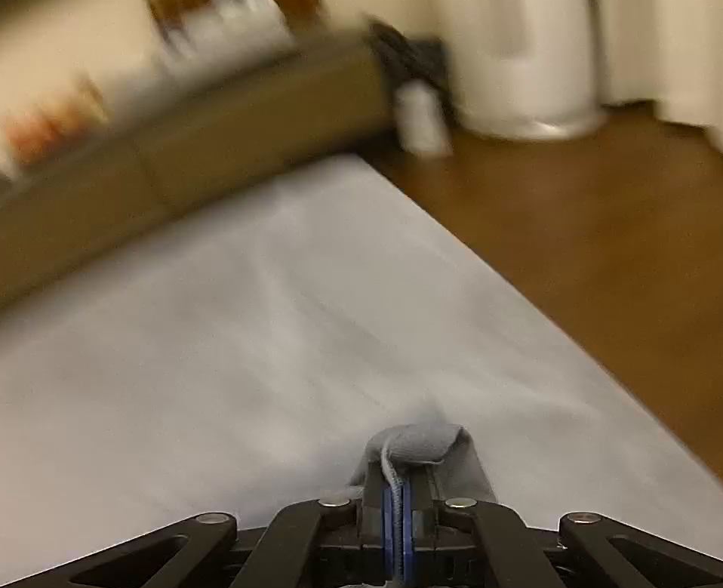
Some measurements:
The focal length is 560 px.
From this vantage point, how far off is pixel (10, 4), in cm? 115.8 cm
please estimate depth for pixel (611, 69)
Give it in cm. 146.2 cm
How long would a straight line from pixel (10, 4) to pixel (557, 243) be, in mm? 1503 mm
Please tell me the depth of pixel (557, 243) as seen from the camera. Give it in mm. 1069 mm
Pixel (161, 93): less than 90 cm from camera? nope
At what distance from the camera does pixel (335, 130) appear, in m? 1.305 m
